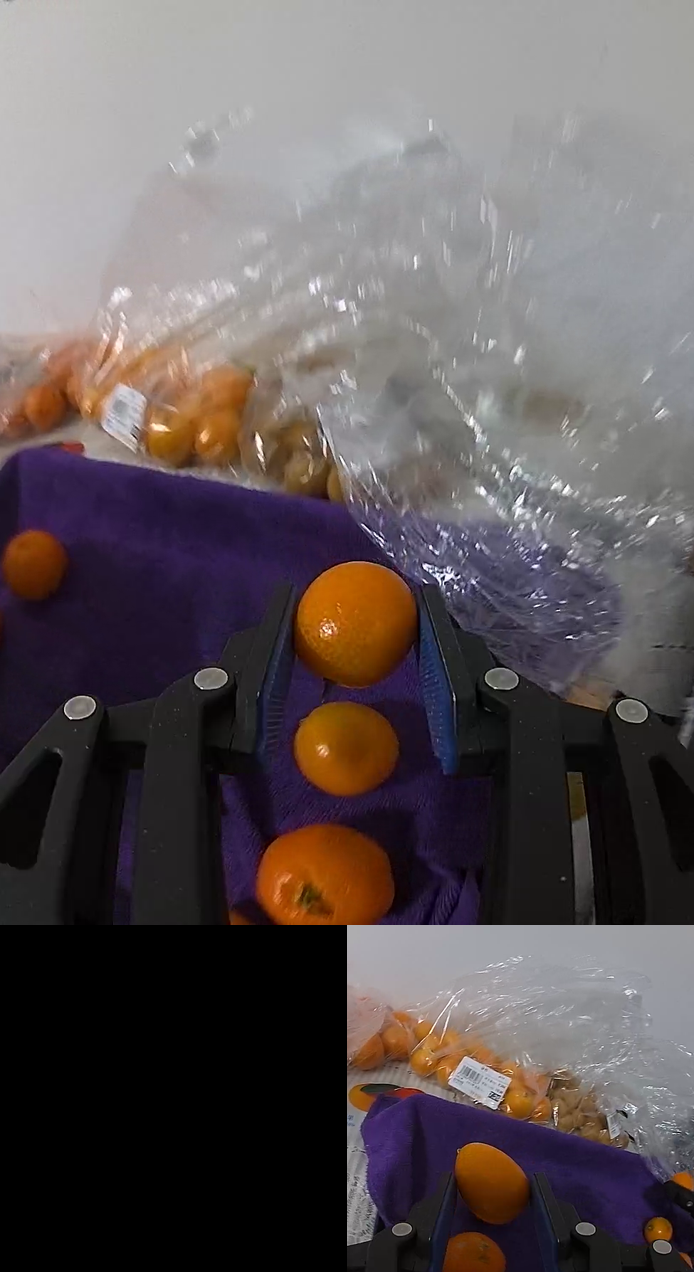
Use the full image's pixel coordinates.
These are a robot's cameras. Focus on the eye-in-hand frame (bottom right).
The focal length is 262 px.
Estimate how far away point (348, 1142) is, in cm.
18.7
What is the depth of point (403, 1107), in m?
0.19
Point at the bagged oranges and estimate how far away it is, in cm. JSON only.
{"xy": [446, 1060], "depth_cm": 27.2}
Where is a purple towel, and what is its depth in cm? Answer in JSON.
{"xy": [582, 1171], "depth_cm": 25.6}
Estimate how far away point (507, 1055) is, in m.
0.29
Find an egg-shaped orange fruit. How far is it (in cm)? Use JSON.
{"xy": [493, 1182], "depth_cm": 11.1}
